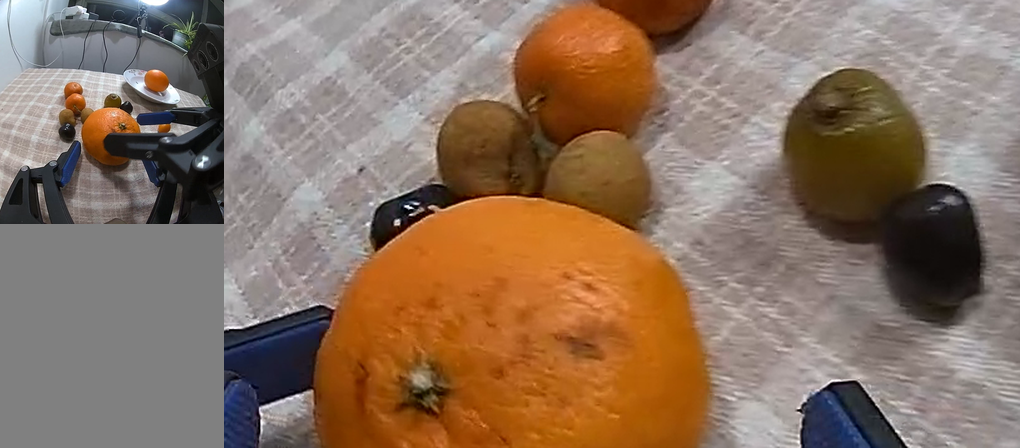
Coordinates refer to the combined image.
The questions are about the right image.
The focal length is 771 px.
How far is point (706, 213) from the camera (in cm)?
18.0
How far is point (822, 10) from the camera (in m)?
0.201
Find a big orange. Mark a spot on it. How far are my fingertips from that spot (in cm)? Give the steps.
Where the fingertips would meet: pixel (531, 390), depth ≈ 12.9 cm
Big orange: pixel (507, 390), depth ≈ 11.0 cm
Ahead = object depth − fingertip depth = 11.0 − 12.9 = -1.9 cm
Right of the fingertips ≈ -0.4 cm
Down from the fingertips ≈ -0.5 cm
Straight-line distance = √(ahead² + right² + down²) = √((-1.9)² + (-0.4)² + (-0.5)²) = 2.0 cm
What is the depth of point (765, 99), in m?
0.193
